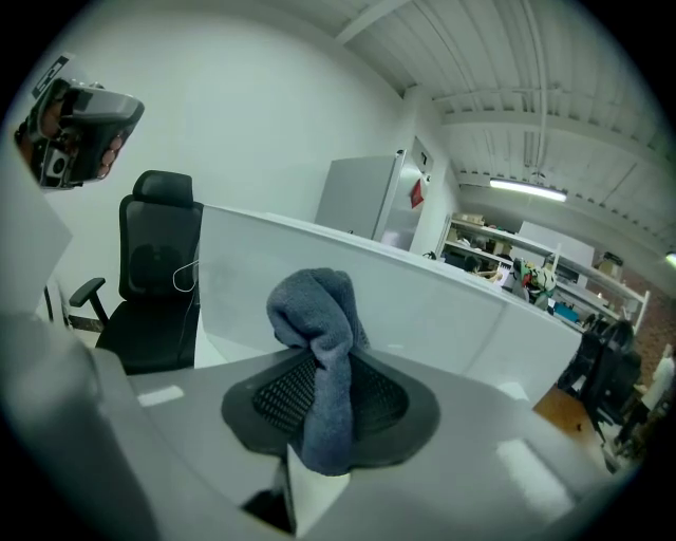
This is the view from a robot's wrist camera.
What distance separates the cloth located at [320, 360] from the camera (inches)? 3.5 inches
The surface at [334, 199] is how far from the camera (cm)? 98.9 centimetres
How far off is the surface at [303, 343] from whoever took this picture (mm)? 95 millimetres
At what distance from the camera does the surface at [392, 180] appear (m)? 0.721 metres
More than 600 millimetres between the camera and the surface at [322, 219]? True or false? true
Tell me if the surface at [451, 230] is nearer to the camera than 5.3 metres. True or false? true
